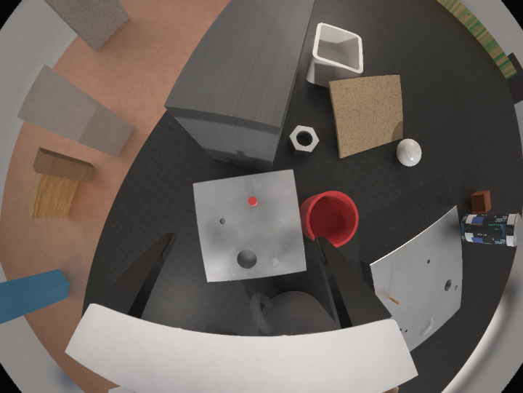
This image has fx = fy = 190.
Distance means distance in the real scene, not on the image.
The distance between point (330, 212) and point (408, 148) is 145 mm.
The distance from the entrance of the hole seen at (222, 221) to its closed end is 6 mm.
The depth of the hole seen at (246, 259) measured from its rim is 22 mm.
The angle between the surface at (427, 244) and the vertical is 90 deg.
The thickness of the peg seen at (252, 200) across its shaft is 7 mm.
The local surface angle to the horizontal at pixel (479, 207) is 90 deg.
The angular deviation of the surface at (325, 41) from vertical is 0 deg.
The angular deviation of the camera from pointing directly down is 4 deg.
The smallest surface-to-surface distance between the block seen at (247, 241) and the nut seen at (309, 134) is 35 mm.
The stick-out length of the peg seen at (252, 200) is 22 mm.
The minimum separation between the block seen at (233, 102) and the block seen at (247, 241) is 10 mm.
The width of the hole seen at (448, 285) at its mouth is 22 mm.
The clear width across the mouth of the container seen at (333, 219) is 51 mm.
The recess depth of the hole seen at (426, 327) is 7 mm.
